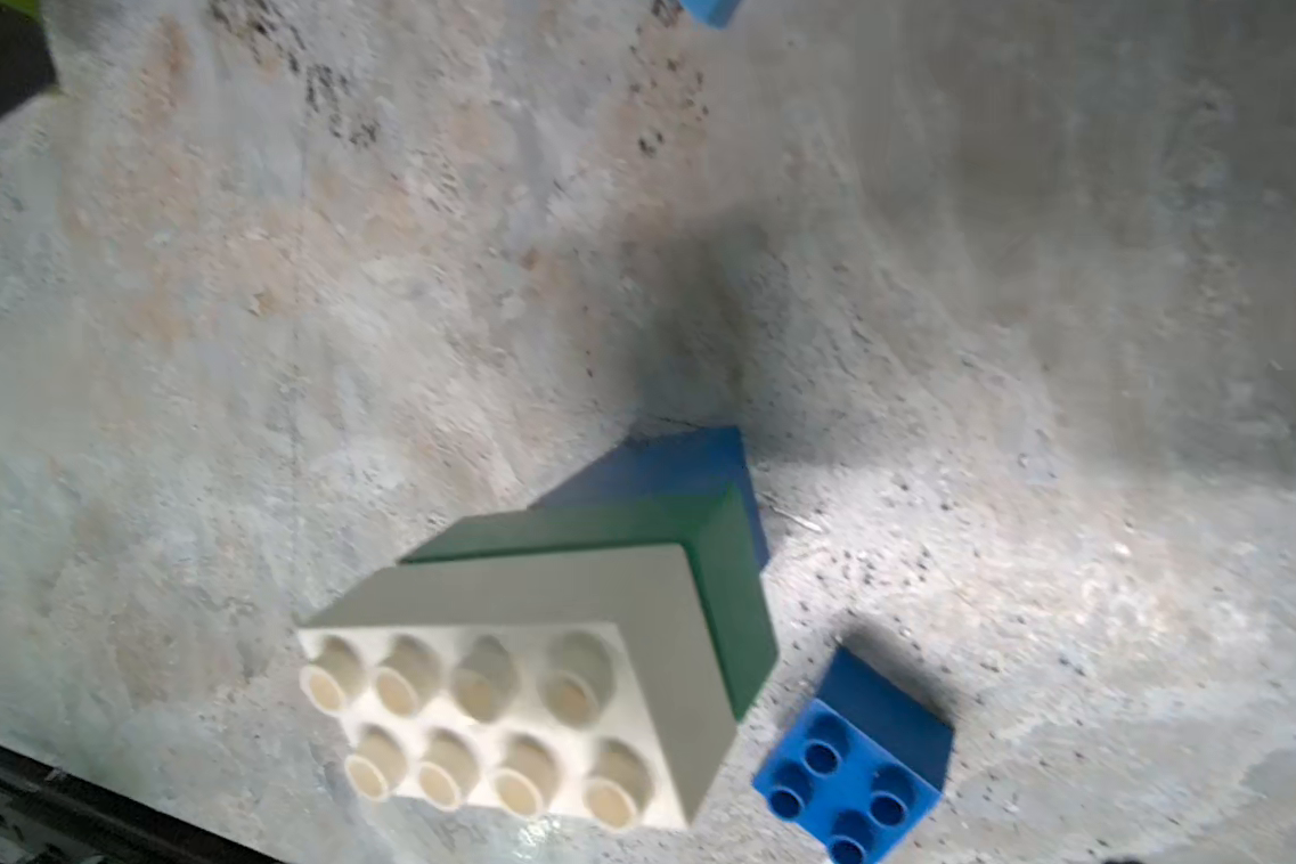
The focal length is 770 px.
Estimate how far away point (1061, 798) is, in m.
0.17
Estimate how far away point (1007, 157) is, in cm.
13.2
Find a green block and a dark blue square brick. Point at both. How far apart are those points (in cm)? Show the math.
Green block: at (744, 624), depth ≈ 12.7 cm
Dark blue square brick: at (850, 780), depth ≈ 16.4 cm
Gap in the image plane ≈ 4.6 cm
Depth gap = 16.4 − 12.7 = 3.7 cm
Straight-line distance = √(gap in the image plane² + depth gap²) = √(4.6² + 3.7²) = 5.9 cm
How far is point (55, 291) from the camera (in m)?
0.26
